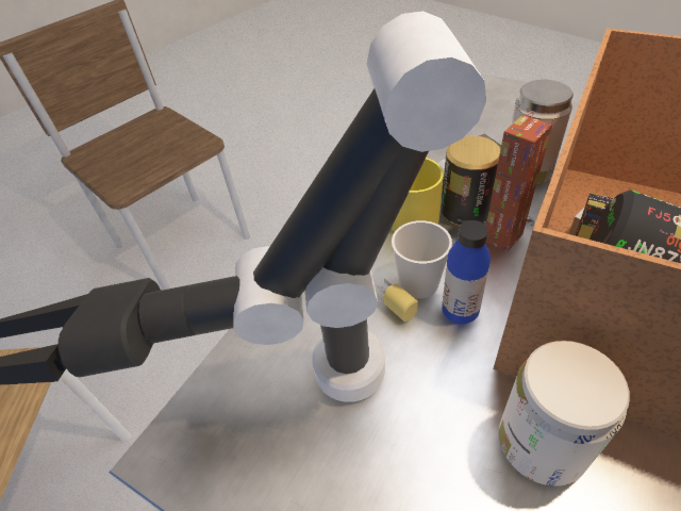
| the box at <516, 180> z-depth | 23 inches |
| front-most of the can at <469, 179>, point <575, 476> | point <575, 476> |
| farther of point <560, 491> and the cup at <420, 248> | the cup at <420, 248> |
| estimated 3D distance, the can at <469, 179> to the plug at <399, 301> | 8 inches |
